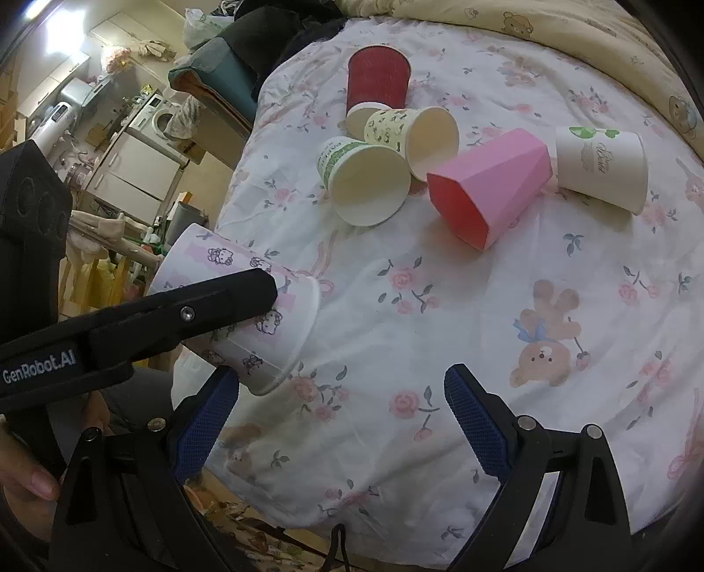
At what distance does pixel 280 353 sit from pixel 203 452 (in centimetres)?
5.4

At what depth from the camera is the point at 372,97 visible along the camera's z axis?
237 millimetres

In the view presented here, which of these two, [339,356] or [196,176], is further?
[196,176]

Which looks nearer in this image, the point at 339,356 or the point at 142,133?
the point at 339,356

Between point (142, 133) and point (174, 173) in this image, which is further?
point (174, 173)

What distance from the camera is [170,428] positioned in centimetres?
6.7

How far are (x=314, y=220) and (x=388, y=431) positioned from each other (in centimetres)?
21.3

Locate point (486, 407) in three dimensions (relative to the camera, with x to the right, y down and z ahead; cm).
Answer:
(5.0, 4.0, 7.8)

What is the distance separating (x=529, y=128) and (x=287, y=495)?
16.48 inches

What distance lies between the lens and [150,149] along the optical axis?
1.84 m

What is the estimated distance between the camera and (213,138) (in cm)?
73.7

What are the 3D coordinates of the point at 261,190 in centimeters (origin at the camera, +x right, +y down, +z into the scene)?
(-10.4, -13.4, 32.5)

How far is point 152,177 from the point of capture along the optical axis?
1.92m

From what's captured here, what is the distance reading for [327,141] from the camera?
23.9 centimetres

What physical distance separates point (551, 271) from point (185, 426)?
0.23m

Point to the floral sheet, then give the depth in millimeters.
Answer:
(440, 317), 190 millimeters

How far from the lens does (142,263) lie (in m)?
1.28

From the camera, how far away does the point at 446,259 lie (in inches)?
7.98
